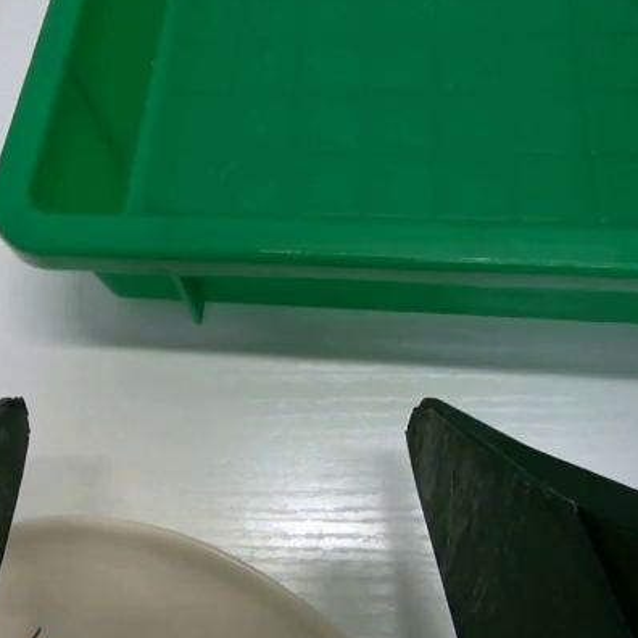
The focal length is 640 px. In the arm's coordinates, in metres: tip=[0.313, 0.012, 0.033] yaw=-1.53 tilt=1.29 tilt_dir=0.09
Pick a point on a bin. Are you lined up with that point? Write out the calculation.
Bin: pixel (427, 91)
Spot straight below the gripper: (241, 455)
Gap right in the picture: about 0.070 m
Gap up in the picture: about 0.128 m
Picture right, in the arm's axes = (cos(yaw), sin(yaw)) = (cos(-1.53), sin(-1.53)) = (0.041, -0.999)
Picture up, in the arm's axes = (-sin(yaw), cos(yaw)) = (0.999, 0.041)
Move = gap right * picture right + gap up * picture up = 0.070 * (0.041, -0.999) + 0.128 * (0.999, 0.041) = (0.131, -0.065) m
New position = tip + move = (0.313, 0.012) + (0.131, -0.065) = (0.444, -0.053) m
Length of the move = sqrt(0.131^2 + (-0.065)^2) = 0.146 m
Lined up (within 0.02 m)? 0.146 >= 0.02, so no
